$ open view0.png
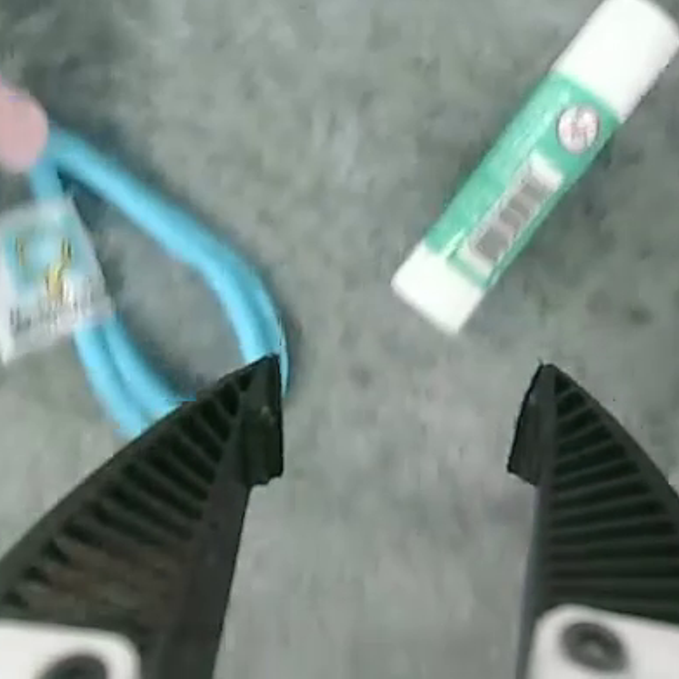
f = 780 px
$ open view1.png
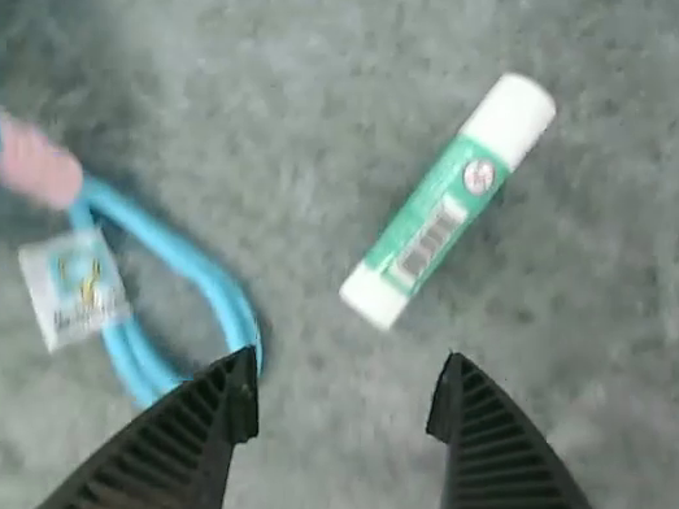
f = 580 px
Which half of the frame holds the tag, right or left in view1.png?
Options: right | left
left
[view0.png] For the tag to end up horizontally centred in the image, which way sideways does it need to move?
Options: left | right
right
